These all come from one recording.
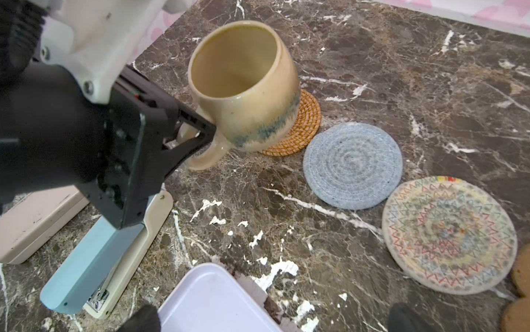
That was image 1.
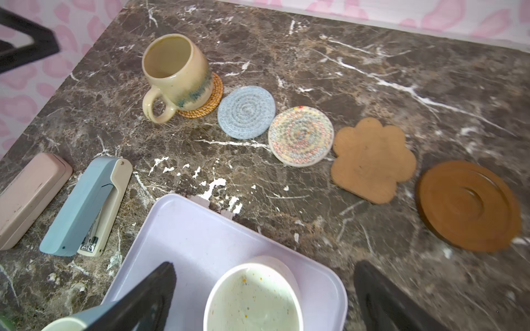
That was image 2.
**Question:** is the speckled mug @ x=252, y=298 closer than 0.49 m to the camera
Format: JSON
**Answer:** {"value": true}

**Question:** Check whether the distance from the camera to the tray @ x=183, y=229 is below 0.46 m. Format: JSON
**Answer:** {"value": true}

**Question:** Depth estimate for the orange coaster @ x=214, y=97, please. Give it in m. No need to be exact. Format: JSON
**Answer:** {"value_m": 0.36}

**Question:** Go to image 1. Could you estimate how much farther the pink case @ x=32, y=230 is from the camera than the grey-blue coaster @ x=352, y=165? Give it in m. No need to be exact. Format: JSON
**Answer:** {"value_m": 0.07}

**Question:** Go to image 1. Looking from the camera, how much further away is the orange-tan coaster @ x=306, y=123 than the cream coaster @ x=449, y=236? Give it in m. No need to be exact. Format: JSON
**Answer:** {"value_m": 0.10}

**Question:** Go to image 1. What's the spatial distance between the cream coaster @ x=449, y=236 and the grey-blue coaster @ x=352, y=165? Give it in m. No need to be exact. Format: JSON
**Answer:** {"value_m": 0.11}

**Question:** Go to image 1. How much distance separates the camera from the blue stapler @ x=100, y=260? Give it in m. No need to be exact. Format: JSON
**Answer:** {"value_m": 0.27}

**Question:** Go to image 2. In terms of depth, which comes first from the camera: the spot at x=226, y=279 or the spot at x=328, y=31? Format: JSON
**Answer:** {"value": "spot at x=226, y=279"}

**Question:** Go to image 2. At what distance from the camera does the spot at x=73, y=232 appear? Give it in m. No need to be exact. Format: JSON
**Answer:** {"value_m": 0.26}

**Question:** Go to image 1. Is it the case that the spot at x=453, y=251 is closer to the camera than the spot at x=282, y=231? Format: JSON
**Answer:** {"value": true}

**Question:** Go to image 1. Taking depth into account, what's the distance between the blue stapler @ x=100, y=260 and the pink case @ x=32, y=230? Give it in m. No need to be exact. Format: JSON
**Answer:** {"value_m": 0.17}

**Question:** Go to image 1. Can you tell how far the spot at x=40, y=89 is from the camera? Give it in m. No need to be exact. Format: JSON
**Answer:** {"value_m": 0.11}

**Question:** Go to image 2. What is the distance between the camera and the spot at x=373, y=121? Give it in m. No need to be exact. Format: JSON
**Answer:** {"value_m": 0.30}

